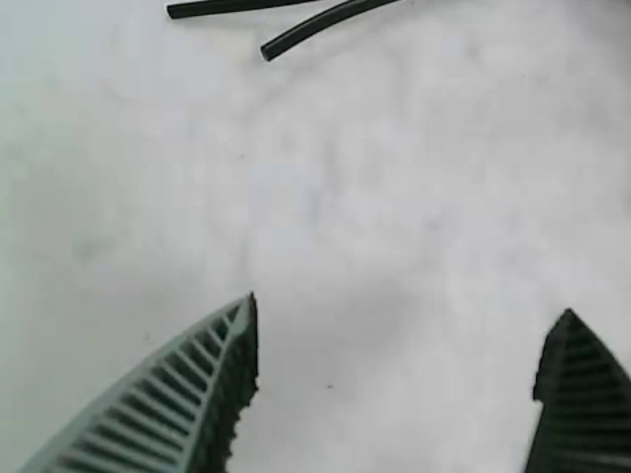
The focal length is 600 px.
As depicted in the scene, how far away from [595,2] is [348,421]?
13.9 centimetres

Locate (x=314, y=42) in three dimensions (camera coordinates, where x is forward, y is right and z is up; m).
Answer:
(0.192, 0.000, 0.062)

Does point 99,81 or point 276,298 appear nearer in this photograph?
point 276,298

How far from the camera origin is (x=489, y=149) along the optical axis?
0.173 metres

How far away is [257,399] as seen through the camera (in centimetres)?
17.0

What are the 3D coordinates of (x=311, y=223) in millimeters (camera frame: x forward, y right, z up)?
(179, -1, 4)

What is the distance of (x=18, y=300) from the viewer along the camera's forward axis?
19.2cm

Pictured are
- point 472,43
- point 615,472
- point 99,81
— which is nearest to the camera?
point 615,472

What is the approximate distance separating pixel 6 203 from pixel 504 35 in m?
0.169

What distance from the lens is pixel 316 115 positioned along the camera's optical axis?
7.32 inches

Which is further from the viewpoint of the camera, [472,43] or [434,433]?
[472,43]

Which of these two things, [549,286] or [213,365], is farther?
[549,286]

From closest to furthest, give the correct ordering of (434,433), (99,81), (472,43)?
(434,433) → (472,43) → (99,81)

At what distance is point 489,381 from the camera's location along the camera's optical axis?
16.0 centimetres

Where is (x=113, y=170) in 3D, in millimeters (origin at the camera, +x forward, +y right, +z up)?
(196, -67, 22)

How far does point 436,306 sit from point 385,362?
0.067 ft

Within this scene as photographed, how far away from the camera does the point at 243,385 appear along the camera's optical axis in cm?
10.9

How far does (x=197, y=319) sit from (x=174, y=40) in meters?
0.095

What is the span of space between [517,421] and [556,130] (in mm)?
79

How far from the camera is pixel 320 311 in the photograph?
6.78 inches

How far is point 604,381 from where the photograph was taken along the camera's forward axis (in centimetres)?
10.5

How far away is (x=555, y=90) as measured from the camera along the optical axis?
17.4 centimetres
